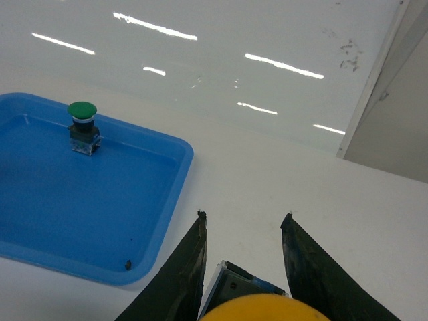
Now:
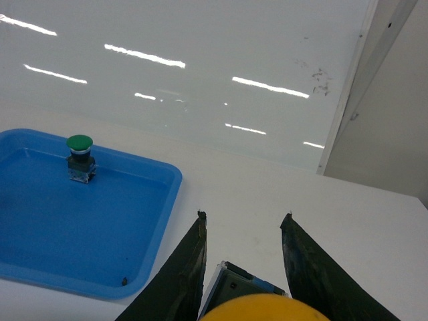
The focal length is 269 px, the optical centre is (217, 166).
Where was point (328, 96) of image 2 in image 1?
[357, 72]
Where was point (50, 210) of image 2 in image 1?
[50, 183]
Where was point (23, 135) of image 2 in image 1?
[22, 100]
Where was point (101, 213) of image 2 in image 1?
[105, 189]
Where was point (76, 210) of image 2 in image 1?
[78, 185]
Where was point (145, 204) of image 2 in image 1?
[153, 181]
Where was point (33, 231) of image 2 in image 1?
[31, 205]
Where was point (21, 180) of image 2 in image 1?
[20, 149]
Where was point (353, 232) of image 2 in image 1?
[375, 222]
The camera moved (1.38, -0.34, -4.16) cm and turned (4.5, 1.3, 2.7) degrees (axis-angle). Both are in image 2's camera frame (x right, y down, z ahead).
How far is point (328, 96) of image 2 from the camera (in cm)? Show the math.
In image 1: (357, 72)
Lens distortion: small
Without the rotation = (357, 72) rotated by (-4.5, -1.3, -2.7) degrees = (342, 90)
Parallax in x = 342 − 328 = 14 px
Pixels from centre = 342 − 217 = 125 px
Depth = (focal length × move right − pixels from centre × move ahead) / parallax = (269 × 1.38 − 125 × (-4.16)) / 14 = (371.22 − (-520)) / 14 = 891.22 / 14 = 63.7 cm
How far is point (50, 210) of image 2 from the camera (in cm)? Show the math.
In image 1: (50, 183)
Lens distortion: small
Without the rotation = (50, 183) rotated by (-4.5, -1.3, -2.7) degrees = (41, 213)
Parallax in x = 41 − 50 = -9 px, too small to triangulate
Depth ≈ 39.6 cm
